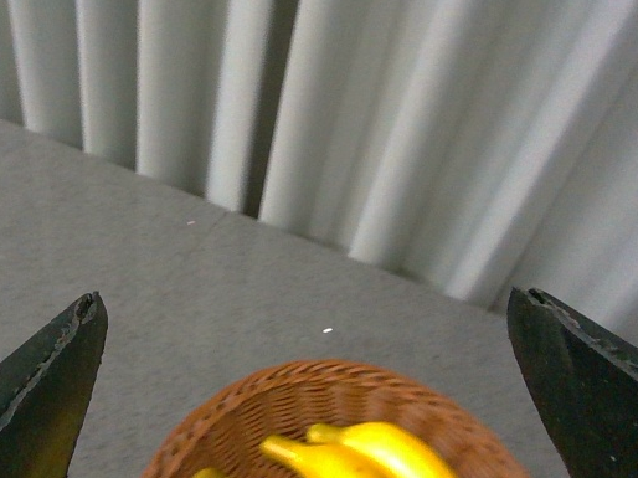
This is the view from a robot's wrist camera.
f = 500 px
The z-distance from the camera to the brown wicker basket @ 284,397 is 0.351 meters.
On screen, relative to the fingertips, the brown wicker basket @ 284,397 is lower.
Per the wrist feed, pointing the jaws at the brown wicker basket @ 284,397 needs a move down.
